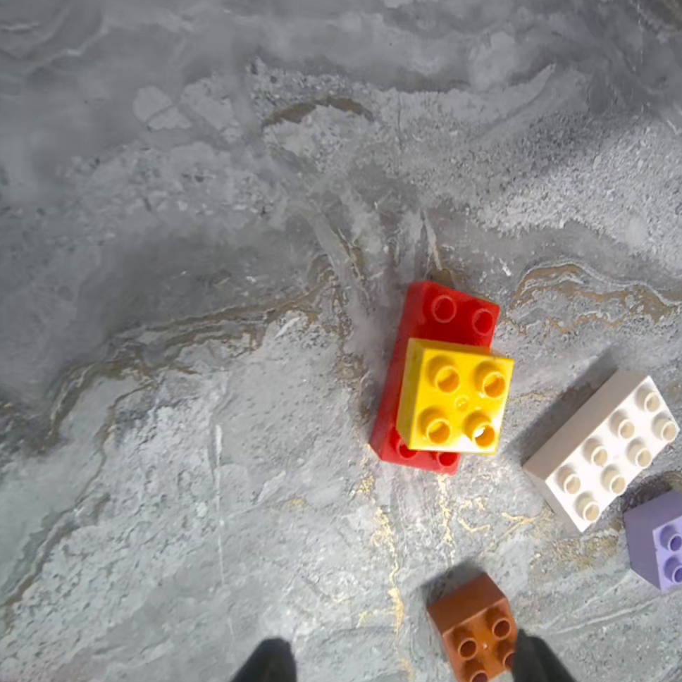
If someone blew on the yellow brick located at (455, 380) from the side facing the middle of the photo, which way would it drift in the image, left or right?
Right
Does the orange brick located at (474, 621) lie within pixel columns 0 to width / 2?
No
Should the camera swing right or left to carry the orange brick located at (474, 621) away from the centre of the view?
Left
